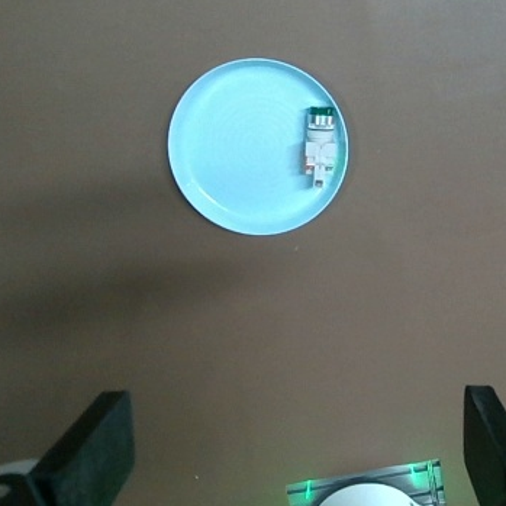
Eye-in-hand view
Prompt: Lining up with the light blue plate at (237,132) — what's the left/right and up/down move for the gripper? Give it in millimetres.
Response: left by 94 millimeters and up by 83 millimeters

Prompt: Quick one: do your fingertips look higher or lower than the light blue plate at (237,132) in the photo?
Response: lower

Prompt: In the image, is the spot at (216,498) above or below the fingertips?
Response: below

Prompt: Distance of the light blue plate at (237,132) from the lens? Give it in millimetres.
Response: 585 millimeters

